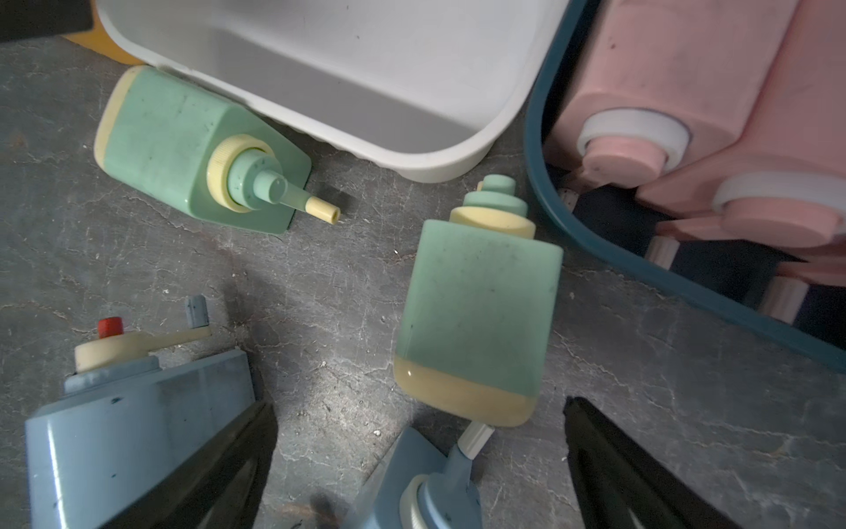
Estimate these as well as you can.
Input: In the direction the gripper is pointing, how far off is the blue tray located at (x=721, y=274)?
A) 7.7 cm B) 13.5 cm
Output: A
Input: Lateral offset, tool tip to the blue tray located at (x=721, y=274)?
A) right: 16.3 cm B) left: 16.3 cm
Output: A
